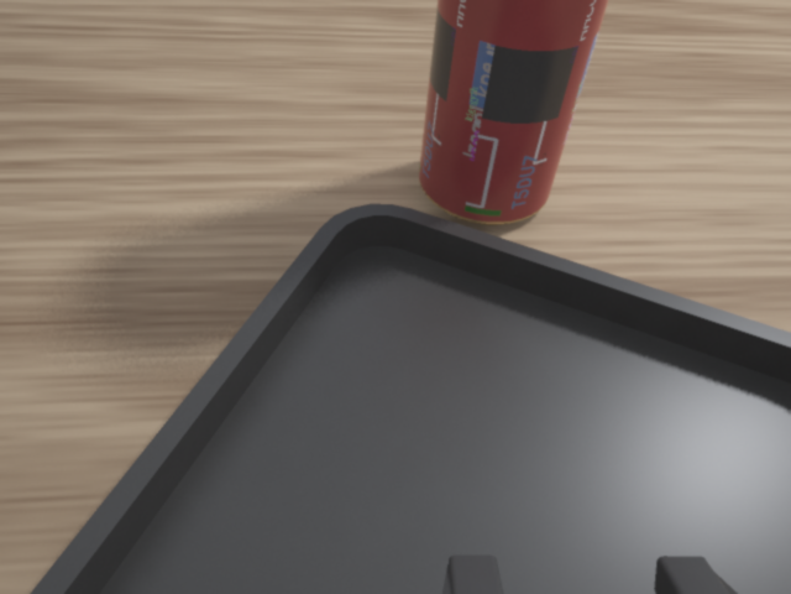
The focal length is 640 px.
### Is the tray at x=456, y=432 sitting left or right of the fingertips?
left

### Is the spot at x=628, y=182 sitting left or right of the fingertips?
right

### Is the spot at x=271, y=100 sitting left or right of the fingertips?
left

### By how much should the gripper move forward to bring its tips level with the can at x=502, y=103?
11.6 centimetres

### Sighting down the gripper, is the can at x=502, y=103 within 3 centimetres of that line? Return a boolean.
false

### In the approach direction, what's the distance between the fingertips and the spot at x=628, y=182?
17.9 centimetres

